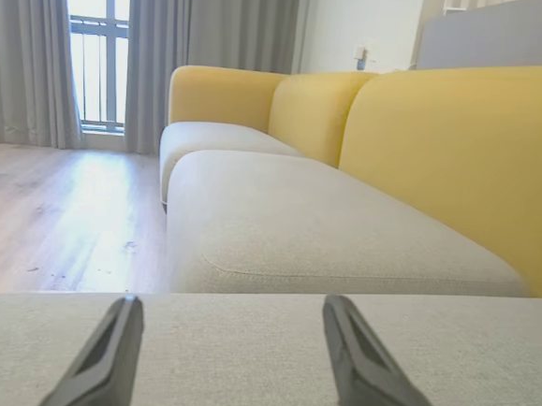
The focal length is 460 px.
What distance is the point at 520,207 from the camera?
851 mm

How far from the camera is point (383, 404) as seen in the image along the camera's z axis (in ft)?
0.242

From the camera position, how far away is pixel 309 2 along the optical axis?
339.3cm

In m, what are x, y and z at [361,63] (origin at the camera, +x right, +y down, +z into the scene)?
(0.436, -0.674, 2.406)

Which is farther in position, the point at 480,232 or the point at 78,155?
the point at 78,155

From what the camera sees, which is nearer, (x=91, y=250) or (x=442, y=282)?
(x=442, y=282)

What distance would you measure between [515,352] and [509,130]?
25.05 inches

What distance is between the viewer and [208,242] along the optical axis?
0.706 meters

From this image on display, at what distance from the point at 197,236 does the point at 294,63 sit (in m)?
3.133

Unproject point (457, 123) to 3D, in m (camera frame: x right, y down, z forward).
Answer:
(0.407, -0.172, 1.080)

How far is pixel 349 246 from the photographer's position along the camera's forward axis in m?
0.713

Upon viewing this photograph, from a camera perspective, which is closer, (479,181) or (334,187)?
(479,181)

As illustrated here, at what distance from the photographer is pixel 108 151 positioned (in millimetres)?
3551

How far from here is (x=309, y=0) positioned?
3397 millimetres

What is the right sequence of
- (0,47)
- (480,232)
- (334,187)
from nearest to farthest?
(480,232)
(334,187)
(0,47)

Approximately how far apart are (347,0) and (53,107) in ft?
7.339

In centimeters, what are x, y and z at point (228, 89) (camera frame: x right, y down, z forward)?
(-25.5, -66.3, 282.2)

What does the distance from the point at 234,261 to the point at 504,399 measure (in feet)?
1.317

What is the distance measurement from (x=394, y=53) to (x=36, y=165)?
211.2cm

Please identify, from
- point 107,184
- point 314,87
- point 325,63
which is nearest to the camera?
point 314,87

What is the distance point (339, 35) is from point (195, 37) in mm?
1285

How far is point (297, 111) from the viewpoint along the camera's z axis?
2.296 metres

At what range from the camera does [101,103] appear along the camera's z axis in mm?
3681
